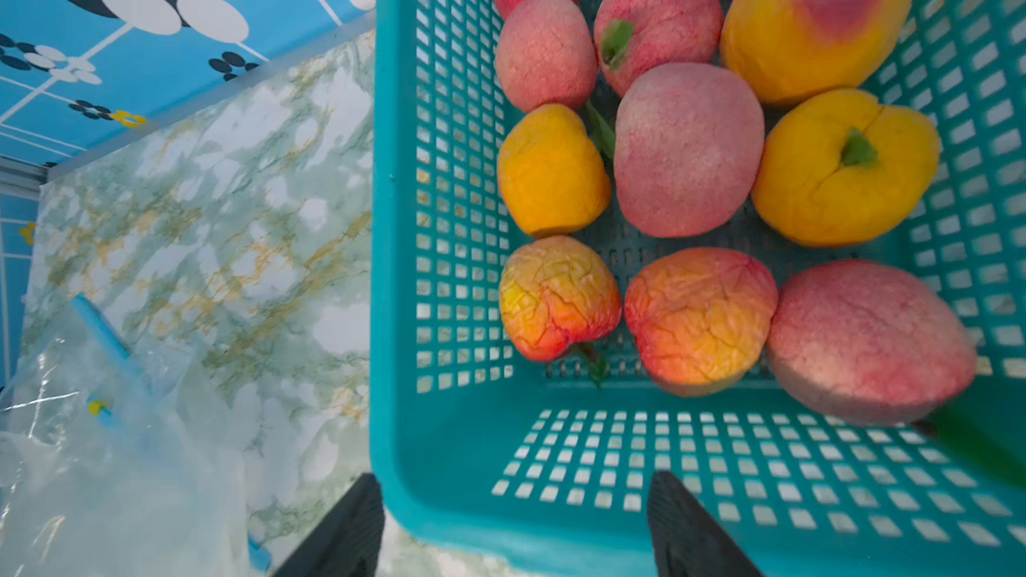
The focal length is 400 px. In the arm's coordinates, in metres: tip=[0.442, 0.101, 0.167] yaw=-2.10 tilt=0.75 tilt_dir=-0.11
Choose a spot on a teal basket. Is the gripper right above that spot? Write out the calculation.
Teal basket: at (589, 476)
Spot straight below the gripper: (579, 431)
Offset right in the picture ≈ 0.009 m
Offset up in the picture ≈ -0.011 m
Picture right, in the arm's axes = (cos(yaw), sin(yaw)) = (cos(-2.10), sin(-2.10)) = (-0.505, -0.863)
Picture up, in the arm's axes = (-sin(yaw), cos(yaw)) = (0.863, -0.505)
Move = offset right × picture right + offset up × picture up = 0.009 × (-0.505, -0.863) + (-0.011) × (0.863, -0.505) = (-0.014, -0.002) m
Target = tip + move = (0.442, 0.101) + (-0.014, -0.002) = (0.428, 0.099) m
Length of the move = √((-0.014)² + (-0.002)²) = 0.014 m
Lined up (within 0.02 m)? 0.014 < 0.02, so yes
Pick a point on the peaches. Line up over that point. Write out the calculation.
Peaches: at (688, 151)
Spot straight below the gripper: (579, 431)
Offset right in the picture ≈ 0.053 m
Offset up in the picture ≈ 0.115 m
Picture right, in the arm's axes = (cos(yaw), sin(yaw)) = (cos(-2.10), sin(-2.10)) = (-0.505, -0.863)
Picture up, in the arm's axes = (-sin(yaw), cos(yaw)) = (0.863, -0.505)
Move = offset right × picture right + offset up × picture up = 0.053 × (-0.505, -0.863) + 0.115 × (0.863, -0.505) = (0.072, -0.104) m
Target = tip + move = (0.442, 0.101) + (0.072, -0.104) = (0.514, -0.003) m
Length of the move = √(0.072² + (-0.104)²) = 0.126 m
Already lined up (within 0.02 m)? 0.126 ≥ 0.02, so no
